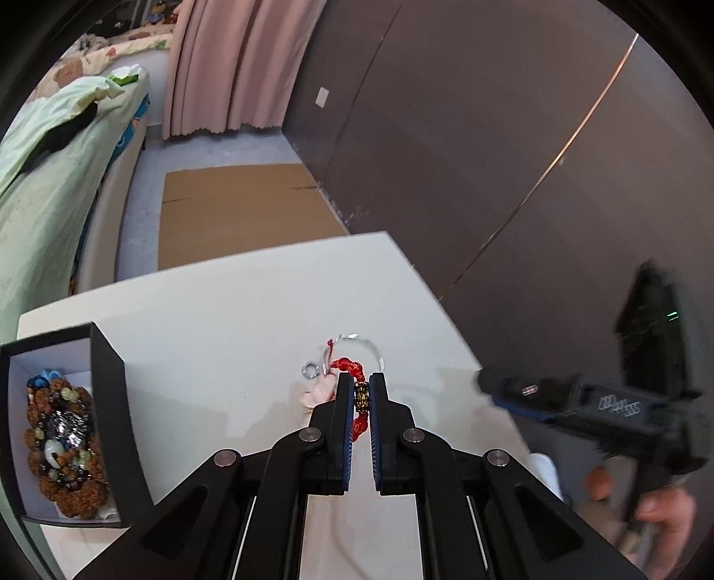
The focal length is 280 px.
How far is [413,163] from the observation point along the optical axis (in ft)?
2.28

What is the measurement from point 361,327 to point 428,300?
91 millimetres

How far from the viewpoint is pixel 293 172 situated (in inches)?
45.74

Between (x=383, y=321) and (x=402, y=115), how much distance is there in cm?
73.0

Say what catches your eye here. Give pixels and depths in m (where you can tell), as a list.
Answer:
- red cord bracelet (353, 366)
- white table (223, 321): 0.201 m
- black box (110, 402)
- dark wall (491, 134): 0.477 m
- pale butterfly pendant (319, 393)
- small silver ring (309, 369)

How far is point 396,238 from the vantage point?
32.37 inches

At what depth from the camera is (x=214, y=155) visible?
3.481 feet

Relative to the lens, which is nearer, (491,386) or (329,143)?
(491,386)

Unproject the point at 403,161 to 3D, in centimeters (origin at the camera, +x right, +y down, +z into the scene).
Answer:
(13.0, -44.0, 72.1)

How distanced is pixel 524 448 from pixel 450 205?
1.910ft

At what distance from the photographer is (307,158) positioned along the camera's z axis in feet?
3.88

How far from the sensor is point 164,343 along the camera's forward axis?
6.74 inches

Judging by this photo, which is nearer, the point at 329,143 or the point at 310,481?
the point at 310,481

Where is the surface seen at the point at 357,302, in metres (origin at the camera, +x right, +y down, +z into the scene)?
(-0.001, -0.008, 0.258)

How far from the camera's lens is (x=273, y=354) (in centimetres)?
20.3

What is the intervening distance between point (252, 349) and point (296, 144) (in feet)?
4.70

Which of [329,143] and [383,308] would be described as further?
[329,143]

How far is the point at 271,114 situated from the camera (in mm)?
1207
